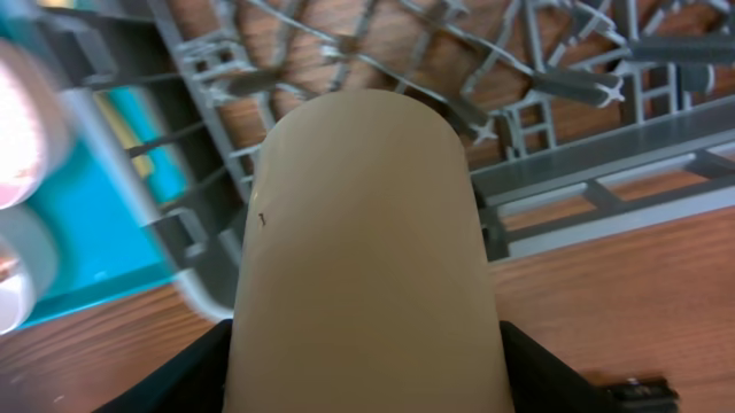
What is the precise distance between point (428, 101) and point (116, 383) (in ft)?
1.353

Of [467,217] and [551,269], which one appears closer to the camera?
[467,217]

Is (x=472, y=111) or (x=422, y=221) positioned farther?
(x=472, y=111)

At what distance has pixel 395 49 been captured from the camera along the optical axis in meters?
0.228

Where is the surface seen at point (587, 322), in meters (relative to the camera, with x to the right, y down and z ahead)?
(0.187, 0.099, 0.310)

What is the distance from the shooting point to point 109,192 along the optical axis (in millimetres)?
286

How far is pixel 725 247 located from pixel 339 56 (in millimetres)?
313

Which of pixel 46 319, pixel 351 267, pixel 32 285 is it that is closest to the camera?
pixel 351 267

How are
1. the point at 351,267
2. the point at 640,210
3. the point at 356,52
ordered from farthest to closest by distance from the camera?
the point at 356,52
the point at 640,210
the point at 351,267

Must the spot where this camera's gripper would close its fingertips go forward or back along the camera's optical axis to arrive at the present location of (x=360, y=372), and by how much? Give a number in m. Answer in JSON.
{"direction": "back", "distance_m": 0.031}

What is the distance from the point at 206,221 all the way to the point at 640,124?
268 millimetres

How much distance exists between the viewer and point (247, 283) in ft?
0.272

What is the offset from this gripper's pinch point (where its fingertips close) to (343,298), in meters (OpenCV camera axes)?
(-0.004, -0.017, -0.025)

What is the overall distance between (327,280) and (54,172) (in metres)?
0.314

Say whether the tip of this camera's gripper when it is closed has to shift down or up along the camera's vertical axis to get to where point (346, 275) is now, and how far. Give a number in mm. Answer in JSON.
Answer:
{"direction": "up", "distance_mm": 21}

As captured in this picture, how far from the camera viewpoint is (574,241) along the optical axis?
0.552ft

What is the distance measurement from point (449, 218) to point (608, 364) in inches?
13.43

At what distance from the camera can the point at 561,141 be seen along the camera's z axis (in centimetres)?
23.9

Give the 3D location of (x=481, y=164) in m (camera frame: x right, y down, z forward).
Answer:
(0.079, -0.027, 0.251)

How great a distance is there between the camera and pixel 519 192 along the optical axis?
0.210 meters

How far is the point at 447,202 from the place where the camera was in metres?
0.087

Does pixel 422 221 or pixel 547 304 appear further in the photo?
pixel 547 304

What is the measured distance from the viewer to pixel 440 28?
21.9 centimetres

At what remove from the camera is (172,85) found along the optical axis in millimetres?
222

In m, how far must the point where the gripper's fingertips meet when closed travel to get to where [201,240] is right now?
0.142

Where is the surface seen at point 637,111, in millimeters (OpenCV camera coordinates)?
(168, -57, 226)

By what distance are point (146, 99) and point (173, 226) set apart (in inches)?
2.67
